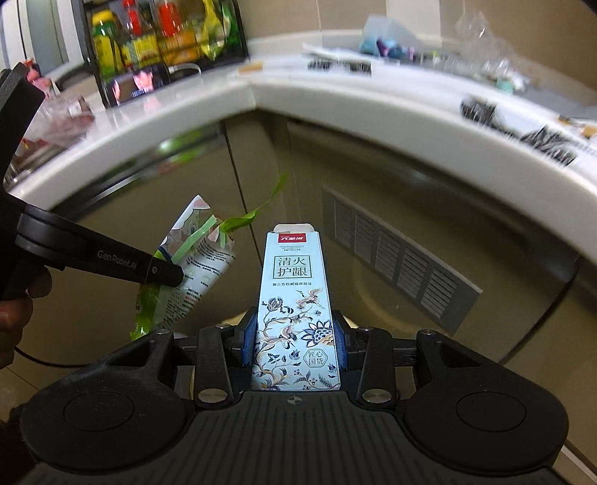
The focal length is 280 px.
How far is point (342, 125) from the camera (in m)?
0.230
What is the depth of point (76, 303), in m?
0.323
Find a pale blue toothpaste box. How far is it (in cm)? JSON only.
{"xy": [295, 357], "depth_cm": 10.4}
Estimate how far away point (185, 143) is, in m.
0.322
